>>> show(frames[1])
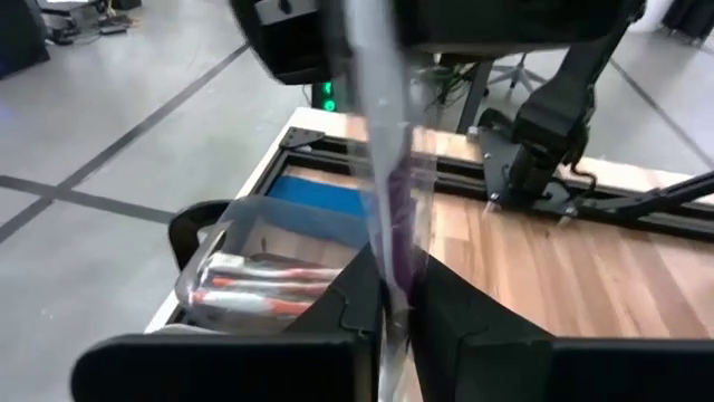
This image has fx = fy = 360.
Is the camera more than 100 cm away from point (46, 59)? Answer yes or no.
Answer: yes
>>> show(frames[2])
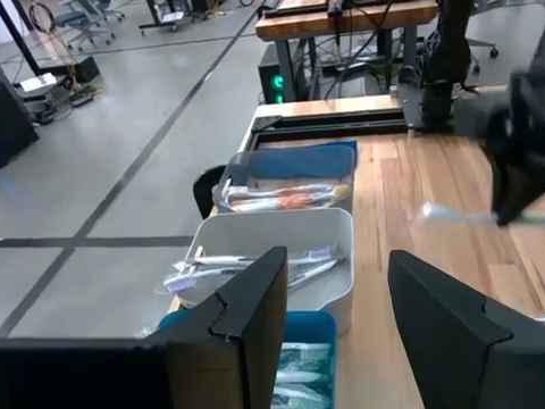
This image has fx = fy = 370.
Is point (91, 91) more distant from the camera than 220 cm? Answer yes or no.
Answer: yes
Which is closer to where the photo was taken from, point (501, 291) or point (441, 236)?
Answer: point (501, 291)
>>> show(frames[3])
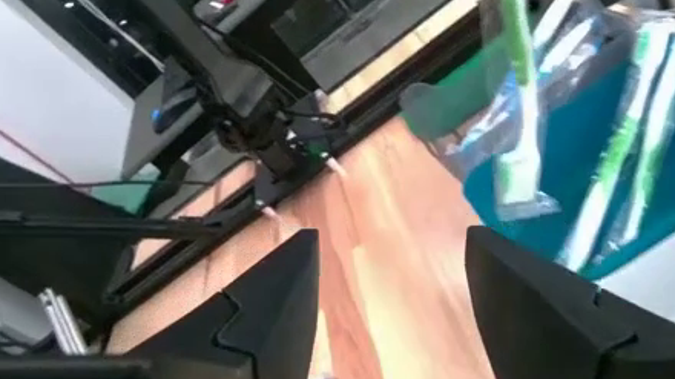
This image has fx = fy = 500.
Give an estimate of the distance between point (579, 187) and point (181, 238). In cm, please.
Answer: 51.5 cm
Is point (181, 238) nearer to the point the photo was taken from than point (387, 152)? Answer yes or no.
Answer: no
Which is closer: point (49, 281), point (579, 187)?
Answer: point (579, 187)
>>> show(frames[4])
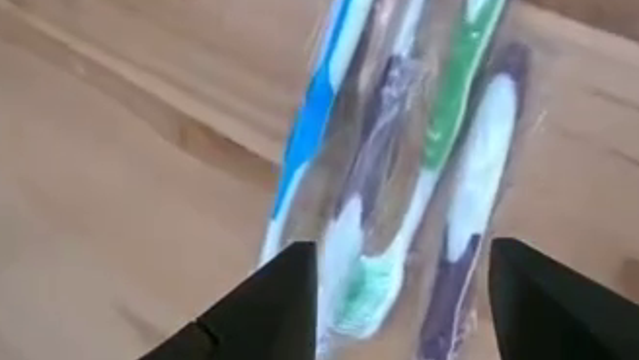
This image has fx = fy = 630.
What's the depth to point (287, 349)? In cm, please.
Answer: 7.8 cm
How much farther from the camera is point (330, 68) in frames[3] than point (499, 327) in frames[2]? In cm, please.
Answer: 333.0 cm
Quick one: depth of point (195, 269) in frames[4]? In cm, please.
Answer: 28.2 cm
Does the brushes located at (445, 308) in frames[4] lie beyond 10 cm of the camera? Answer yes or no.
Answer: yes
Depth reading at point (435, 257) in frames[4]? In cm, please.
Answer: 21.5 cm
